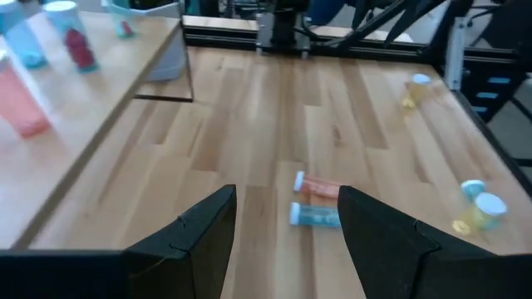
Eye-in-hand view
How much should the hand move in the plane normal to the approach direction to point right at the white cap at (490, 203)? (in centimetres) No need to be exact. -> Right: 24 centimetres, then down: 10 centimetres.
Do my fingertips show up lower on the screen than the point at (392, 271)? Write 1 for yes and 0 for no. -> 0.
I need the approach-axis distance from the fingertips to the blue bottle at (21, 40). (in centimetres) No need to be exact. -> 19 centimetres.
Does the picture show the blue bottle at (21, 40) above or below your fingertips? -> Above.
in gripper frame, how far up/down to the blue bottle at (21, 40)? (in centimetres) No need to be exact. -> Up: 7 centimetres.
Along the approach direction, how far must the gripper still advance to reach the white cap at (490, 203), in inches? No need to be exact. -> 6 inches.
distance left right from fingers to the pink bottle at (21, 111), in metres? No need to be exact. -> Left: 0.19 metres.
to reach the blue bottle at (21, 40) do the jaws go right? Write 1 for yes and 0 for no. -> 0
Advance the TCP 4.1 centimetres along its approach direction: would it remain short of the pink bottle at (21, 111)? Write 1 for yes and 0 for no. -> 1
